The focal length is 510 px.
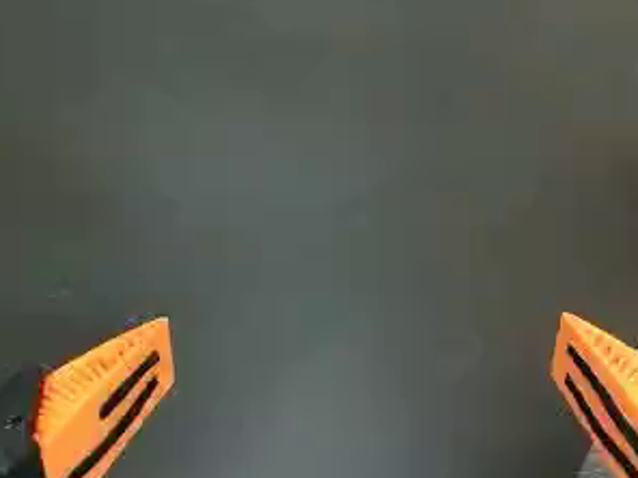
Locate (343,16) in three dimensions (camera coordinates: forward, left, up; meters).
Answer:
(0.198, -0.010, 0.088)

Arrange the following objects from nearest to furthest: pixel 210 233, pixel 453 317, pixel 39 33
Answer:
pixel 39 33
pixel 210 233
pixel 453 317

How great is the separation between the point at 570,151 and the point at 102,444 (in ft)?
0.962

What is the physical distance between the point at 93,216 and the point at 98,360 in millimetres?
68

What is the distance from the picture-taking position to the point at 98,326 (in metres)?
0.229

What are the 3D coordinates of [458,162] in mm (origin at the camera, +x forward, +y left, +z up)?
(272, -76, 42)

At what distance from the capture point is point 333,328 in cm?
30.2

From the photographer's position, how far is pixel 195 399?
282 millimetres

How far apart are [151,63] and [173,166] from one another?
4.1cm

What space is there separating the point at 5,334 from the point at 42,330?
13 mm

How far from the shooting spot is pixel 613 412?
13.9 cm

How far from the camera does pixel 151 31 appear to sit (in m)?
0.172

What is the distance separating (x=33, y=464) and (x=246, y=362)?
0.551 feet

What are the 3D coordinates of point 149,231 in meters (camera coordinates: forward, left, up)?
(0.214, 0.069, 0.003)

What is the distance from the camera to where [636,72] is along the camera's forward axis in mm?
296

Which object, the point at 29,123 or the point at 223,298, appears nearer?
the point at 29,123

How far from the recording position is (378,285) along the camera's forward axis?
30.0 cm

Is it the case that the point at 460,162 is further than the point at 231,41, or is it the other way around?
the point at 460,162

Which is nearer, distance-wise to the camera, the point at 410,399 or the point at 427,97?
the point at 427,97

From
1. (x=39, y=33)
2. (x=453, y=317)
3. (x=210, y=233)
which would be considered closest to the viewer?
(x=39, y=33)

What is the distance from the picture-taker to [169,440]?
0.954 ft

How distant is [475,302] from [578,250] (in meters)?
0.099

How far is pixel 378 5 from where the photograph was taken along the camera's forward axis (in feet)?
0.662
